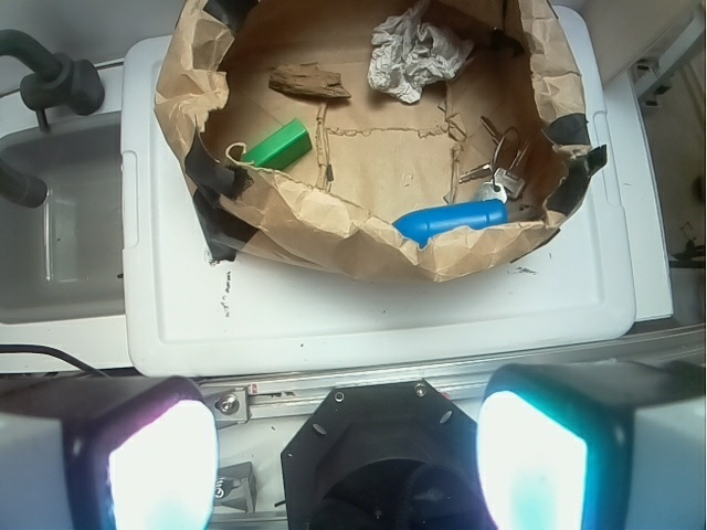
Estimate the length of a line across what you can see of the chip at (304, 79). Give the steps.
True size ≈ 6.0 cm
Edge pixels: (270, 76), (341, 83)
Apparent size = √((341 - 270)² + (83 - 76)²) = 71 px
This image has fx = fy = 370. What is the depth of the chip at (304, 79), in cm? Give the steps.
Depth = focal length · true size / apparent size = 370 · 6.0 / 71 = 31.3 cm
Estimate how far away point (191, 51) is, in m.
0.200
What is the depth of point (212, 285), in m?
0.301
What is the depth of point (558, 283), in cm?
29.5
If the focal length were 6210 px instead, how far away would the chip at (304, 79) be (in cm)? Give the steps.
Depth = focal length · true size / apparent size = 6210 · 6.0 / 71 = 524.8 cm
